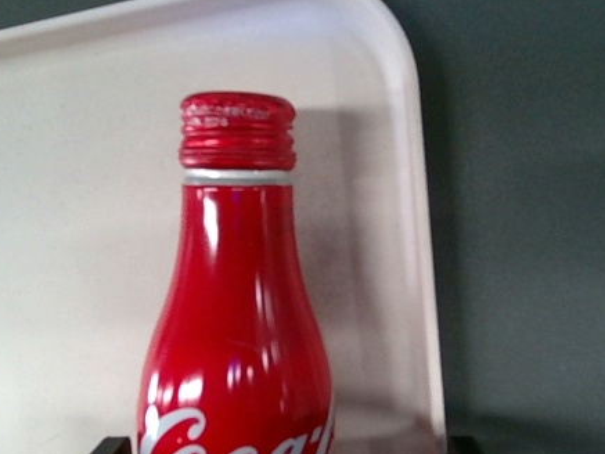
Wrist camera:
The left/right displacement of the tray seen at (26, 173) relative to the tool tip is 9.3 cm left.
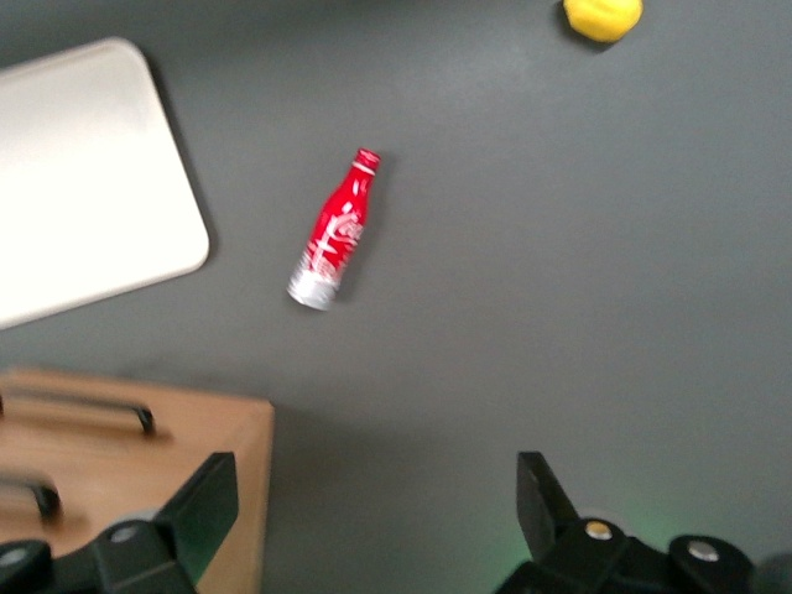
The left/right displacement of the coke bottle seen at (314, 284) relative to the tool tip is 9.4 cm left.
